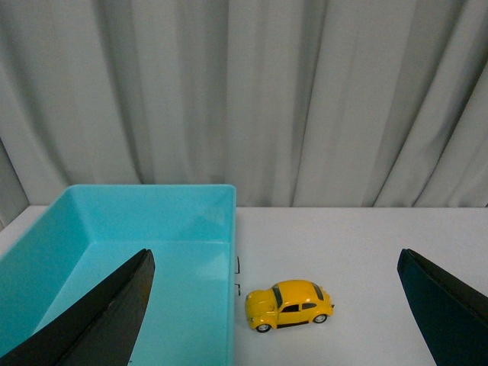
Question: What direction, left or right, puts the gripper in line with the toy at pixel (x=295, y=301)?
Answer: right

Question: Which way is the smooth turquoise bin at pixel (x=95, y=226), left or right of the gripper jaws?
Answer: left

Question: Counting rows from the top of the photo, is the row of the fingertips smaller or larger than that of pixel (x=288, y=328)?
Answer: smaller

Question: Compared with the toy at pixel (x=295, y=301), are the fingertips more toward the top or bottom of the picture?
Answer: top

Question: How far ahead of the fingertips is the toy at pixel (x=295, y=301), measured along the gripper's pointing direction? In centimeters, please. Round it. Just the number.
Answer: 16

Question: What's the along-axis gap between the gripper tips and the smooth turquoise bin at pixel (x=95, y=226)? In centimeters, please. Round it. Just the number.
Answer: 30

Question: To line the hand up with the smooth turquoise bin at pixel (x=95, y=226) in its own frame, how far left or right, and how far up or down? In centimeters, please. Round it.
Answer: 24 to the left, 22 down

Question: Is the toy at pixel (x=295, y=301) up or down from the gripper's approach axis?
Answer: down

